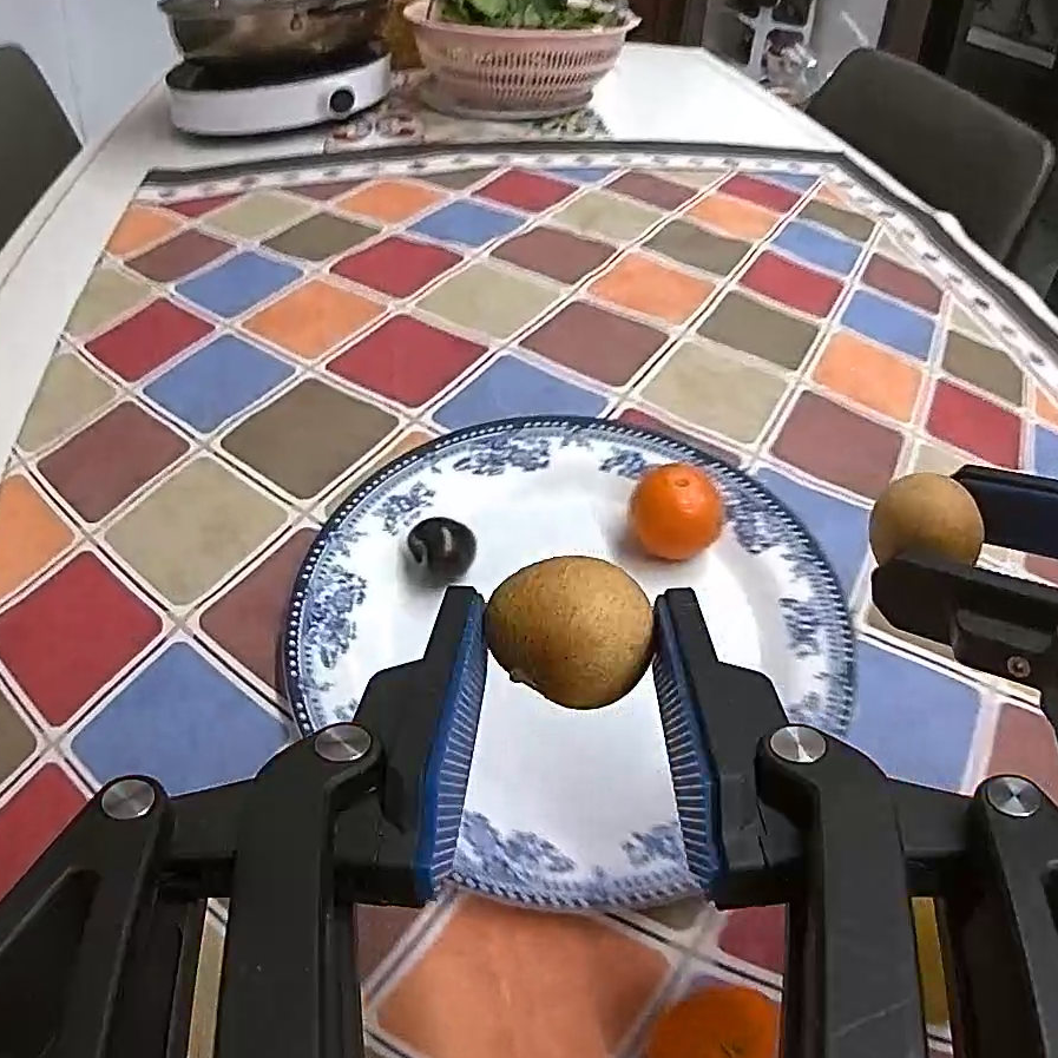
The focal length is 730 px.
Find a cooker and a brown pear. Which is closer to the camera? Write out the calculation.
Cooker: pixel (277, 67), depth ~ 60.3 cm
Brown pear: pixel (572, 630), depth ~ 10.6 cm
Depths: 10.6 < 60.3
Answer: brown pear
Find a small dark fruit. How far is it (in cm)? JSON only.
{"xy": [439, 547], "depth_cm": 27.1}
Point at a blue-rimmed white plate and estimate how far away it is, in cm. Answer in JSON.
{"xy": [577, 784], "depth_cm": 22.3}
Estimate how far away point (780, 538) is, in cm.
30.0
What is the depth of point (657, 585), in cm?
28.8
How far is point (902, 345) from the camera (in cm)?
45.0
